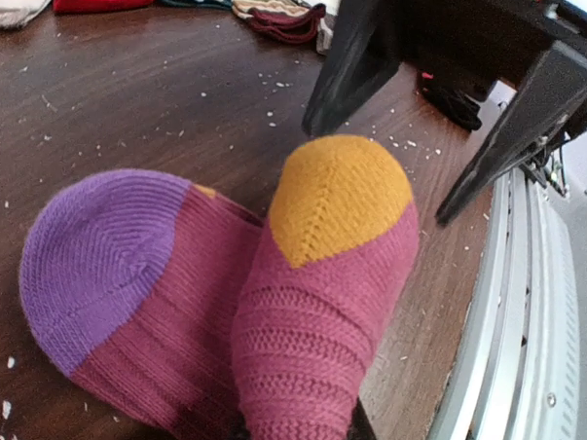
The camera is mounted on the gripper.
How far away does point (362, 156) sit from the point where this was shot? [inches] 3.6
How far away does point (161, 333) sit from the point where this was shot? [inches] 3.5
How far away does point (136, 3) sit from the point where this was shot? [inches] 8.1
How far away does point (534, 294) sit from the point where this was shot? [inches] 8.0
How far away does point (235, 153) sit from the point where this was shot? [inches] 6.3
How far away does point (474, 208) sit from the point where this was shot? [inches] 9.0
